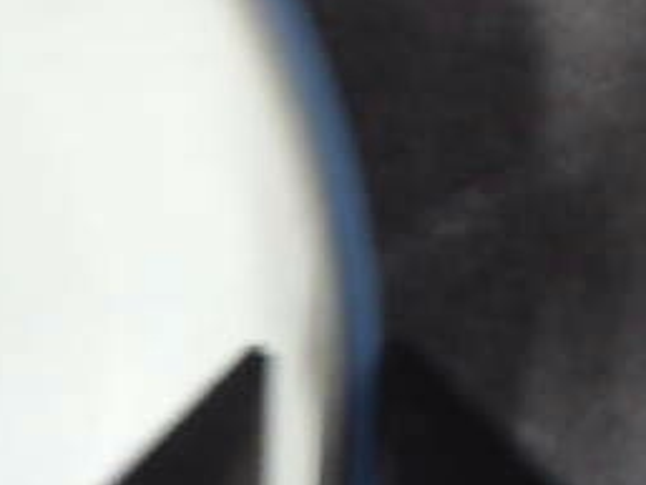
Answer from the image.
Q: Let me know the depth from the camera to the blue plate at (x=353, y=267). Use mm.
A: around 136 millimetres
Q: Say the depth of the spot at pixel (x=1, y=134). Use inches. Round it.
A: around 6 inches
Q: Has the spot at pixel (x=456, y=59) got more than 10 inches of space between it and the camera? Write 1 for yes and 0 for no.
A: 0
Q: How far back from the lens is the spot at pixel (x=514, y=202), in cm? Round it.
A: around 14 centimetres
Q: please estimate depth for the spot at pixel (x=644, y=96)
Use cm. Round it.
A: around 13 centimetres
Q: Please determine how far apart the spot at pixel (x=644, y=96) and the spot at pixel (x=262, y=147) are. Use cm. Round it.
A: around 5 centimetres
